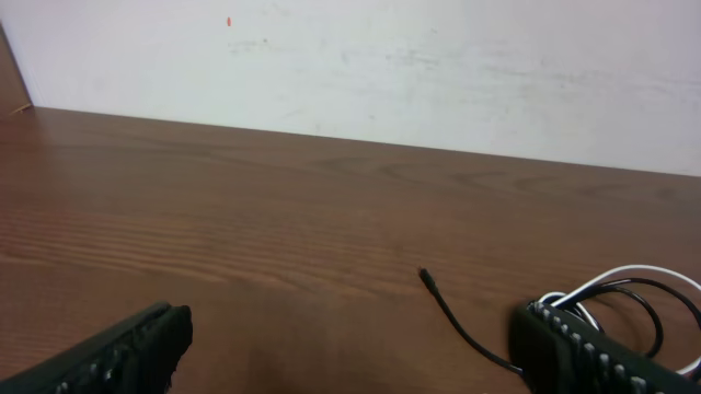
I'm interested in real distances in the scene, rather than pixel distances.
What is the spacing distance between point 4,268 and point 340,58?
440mm

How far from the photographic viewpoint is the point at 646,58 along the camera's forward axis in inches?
20.27

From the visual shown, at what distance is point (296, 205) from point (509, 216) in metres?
0.269

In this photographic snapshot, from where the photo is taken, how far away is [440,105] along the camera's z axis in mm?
553

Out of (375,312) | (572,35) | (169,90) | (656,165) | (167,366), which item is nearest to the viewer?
(167,366)

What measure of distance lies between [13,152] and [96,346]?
0.562 meters

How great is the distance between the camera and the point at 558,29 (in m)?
0.496

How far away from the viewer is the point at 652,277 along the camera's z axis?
37.9 centimetres

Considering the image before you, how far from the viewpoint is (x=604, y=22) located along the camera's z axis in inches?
19.35

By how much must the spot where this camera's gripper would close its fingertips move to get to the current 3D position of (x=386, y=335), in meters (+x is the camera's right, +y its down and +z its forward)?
(0.027, 0.077, 0.189)

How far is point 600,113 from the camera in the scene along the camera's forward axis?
557 millimetres

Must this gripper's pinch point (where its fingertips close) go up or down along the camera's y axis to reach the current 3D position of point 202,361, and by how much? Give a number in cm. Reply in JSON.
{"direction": "down", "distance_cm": 8.2}

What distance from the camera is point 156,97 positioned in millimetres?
558

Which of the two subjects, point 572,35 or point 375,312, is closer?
point 375,312

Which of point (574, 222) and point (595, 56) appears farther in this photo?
point (595, 56)

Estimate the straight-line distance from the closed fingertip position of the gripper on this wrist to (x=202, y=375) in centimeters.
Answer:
19.8

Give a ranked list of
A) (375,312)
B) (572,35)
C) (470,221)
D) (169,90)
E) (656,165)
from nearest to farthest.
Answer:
(375,312) → (470,221) → (572,35) → (169,90) → (656,165)

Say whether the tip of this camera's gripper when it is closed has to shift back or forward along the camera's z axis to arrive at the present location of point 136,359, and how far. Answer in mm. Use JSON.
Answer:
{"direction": "back", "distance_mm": 18}

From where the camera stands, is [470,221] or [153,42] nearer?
[470,221]

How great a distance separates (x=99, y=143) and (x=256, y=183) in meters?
0.249

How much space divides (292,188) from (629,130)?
21.56 inches

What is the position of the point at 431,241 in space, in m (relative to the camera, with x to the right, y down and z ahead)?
(0.085, 0.048, 0.391)

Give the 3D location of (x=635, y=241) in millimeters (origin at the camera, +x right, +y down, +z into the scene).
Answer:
(348, 54, 434)

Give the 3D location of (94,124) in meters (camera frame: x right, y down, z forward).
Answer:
(-0.407, -0.115, 0.554)

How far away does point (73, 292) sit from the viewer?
28.7 centimetres

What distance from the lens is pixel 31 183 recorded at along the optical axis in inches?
16.03

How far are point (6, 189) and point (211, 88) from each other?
0.278 meters
